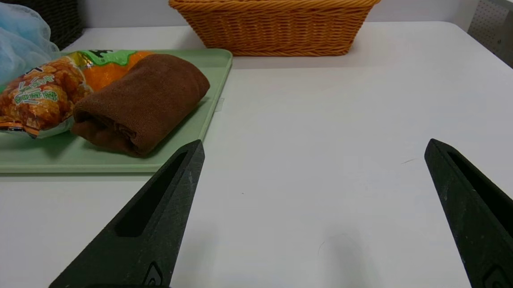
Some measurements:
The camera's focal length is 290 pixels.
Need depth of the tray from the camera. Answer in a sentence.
That's 288 millimeters.
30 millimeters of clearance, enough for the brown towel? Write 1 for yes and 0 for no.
0
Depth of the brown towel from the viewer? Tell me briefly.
245 millimeters from the camera.
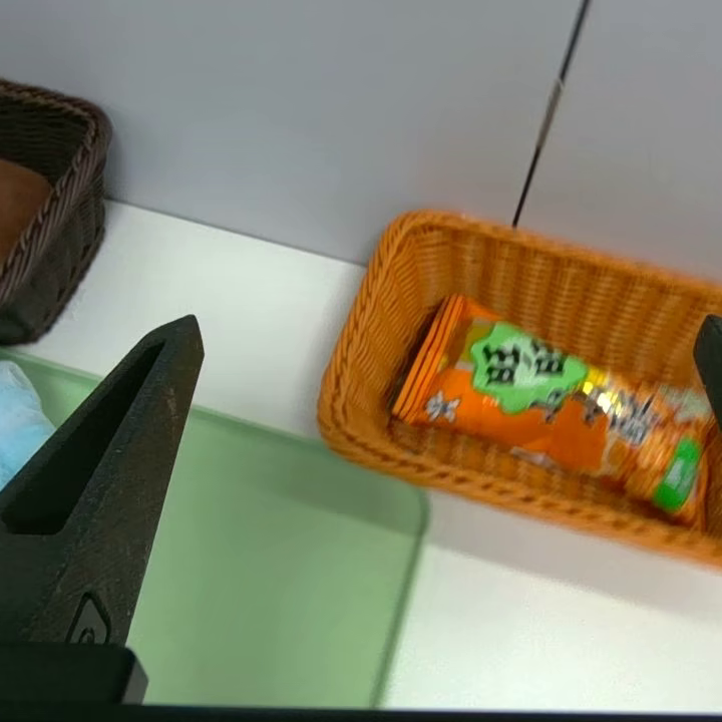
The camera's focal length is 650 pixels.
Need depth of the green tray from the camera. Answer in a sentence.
That's 430 millimeters.
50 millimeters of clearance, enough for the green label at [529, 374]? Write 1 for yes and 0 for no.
0
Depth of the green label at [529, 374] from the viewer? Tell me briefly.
417 millimeters from the camera.
